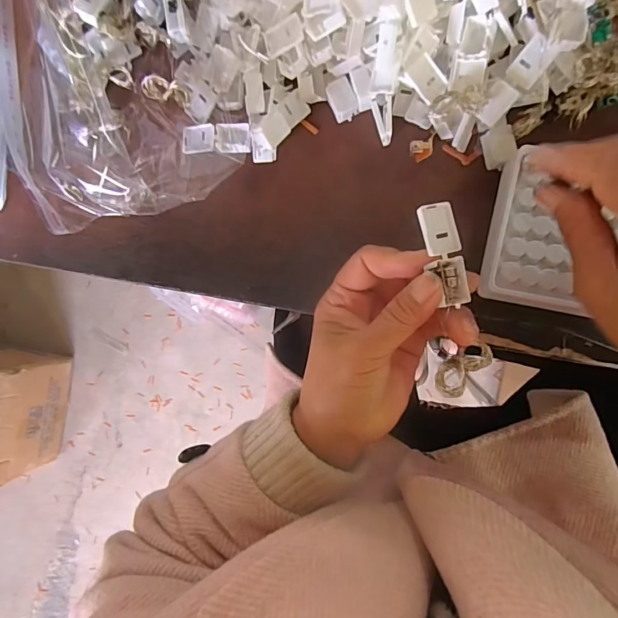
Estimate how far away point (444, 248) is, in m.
0.225
